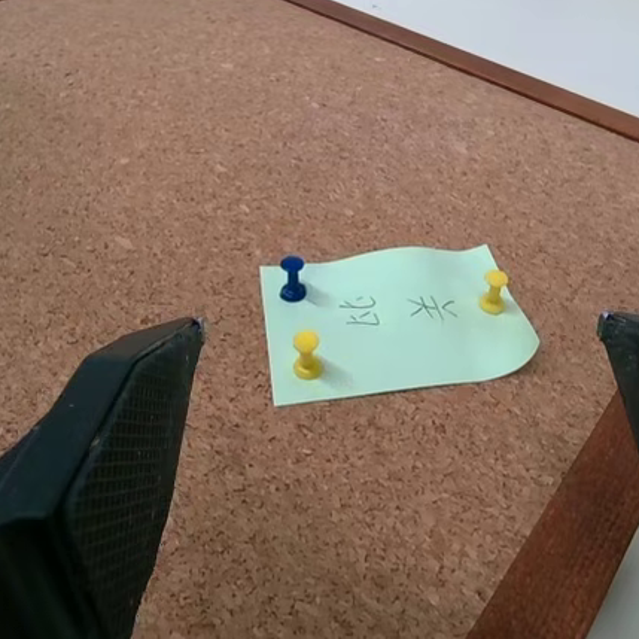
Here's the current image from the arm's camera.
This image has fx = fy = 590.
(1) how long is the thing, the green note near (399, 322)
(in inches) Digits only.
Solution: 2.9
(2) What's the length of the vector from the yellow-headed pushpin near (495, 277) to the yellow pushpin near (307, 367)? (in inches) Digits only.
Solution: 2.4
(3) Estimate the true distance between the blue pushpin near (294, 292) and the green note near (399, 322). (in inches) Digits only.
Solution: 1.3
